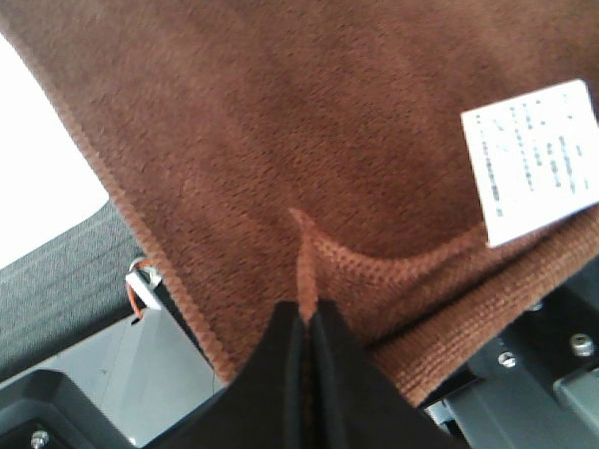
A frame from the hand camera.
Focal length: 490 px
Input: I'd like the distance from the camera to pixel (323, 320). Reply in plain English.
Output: Looking through the camera, pixel (323, 320) is about 10.5 cm away.
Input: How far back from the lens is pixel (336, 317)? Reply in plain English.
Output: The range from the camera to pixel (336, 317) is 10.7 cm.
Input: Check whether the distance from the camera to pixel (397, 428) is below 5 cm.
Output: No.
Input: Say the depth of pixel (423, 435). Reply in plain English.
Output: The camera sees pixel (423, 435) at a depth of 6.7 cm.
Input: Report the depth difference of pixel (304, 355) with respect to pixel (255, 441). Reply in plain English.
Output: Pixel (304, 355) sits deeper in the scene than pixel (255, 441), by 3.5 cm.
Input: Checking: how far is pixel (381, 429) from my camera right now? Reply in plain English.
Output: Relative to the camera, pixel (381, 429) sits at a depth of 6.9 cm.
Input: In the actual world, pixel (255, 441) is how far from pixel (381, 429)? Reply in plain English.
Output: A straight line from pixel (255, 441) to pixel (381, 429) would be 1.7 cm long.
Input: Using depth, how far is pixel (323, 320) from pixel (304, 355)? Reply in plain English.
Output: From pixel (323, 320) to pixel (304, 355) it is 0.9 cm.
